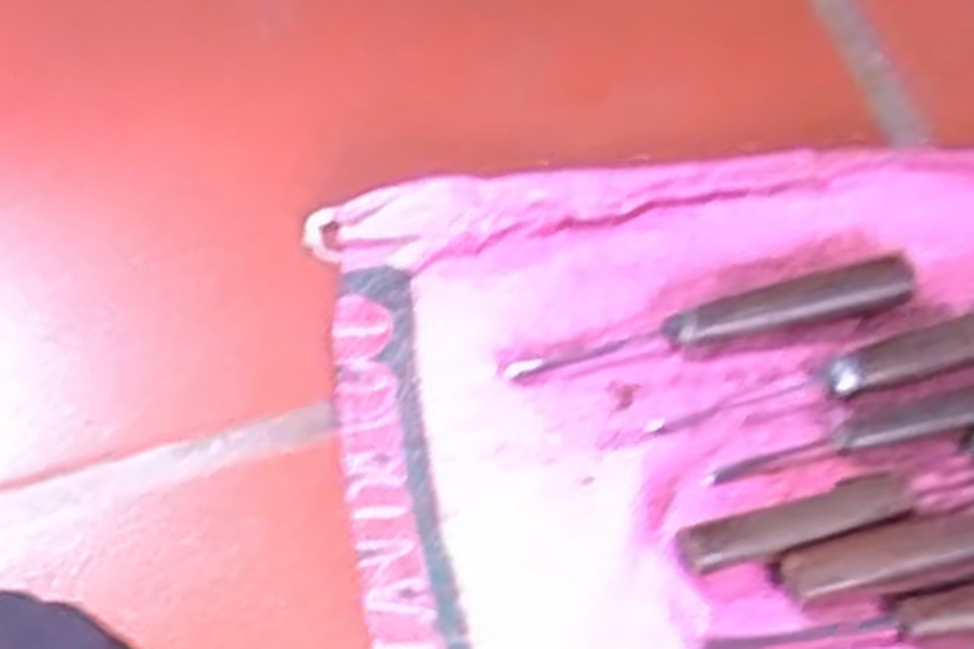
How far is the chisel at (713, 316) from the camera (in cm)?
56.6
